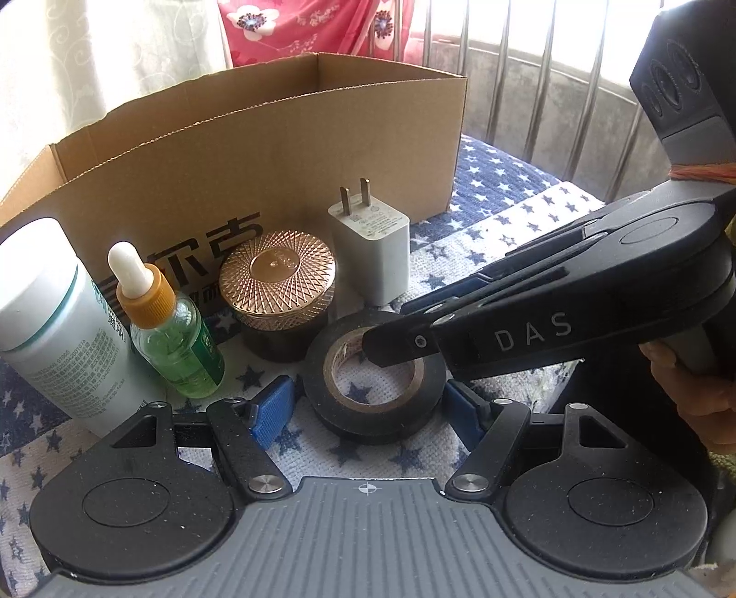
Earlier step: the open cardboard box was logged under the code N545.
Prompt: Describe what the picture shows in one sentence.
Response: Black gripper jaws are around a roll of tape on a star-patterned cloth, with bottles, a jar, a plug and an open cardboard box nearby and a second gripper reaching in from the right.

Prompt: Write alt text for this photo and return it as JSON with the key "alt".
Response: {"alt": "Two black grippers near small household items and a cardboard box on a star-patterned cloth"}

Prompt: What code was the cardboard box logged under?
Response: The box was logged under the code N545.

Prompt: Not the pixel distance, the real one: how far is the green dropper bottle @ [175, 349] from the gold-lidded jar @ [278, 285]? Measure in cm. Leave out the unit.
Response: 5.4

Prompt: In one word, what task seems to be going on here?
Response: Grasping

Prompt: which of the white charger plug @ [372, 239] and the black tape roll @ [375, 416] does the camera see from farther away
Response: white charger plug

